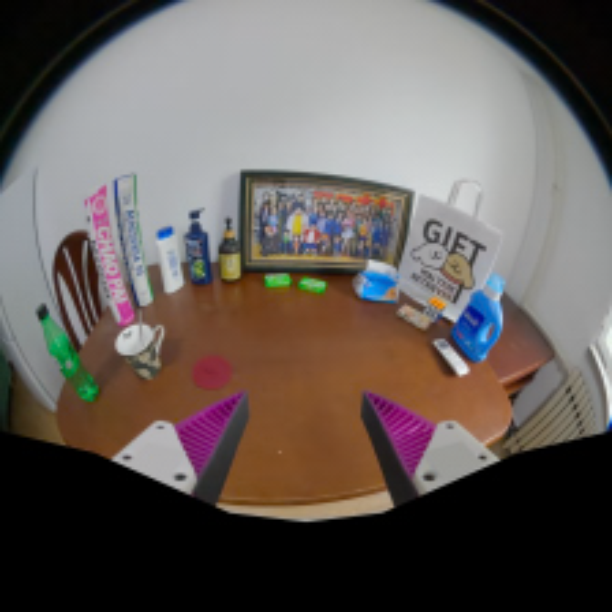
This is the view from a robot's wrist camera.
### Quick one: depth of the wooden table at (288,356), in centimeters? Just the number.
53.4

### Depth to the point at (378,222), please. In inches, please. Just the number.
31.8

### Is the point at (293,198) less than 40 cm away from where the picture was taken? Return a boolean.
false

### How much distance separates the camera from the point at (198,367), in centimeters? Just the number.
47.5

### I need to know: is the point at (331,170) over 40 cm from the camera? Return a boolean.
true

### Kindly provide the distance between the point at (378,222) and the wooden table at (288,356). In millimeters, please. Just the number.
584

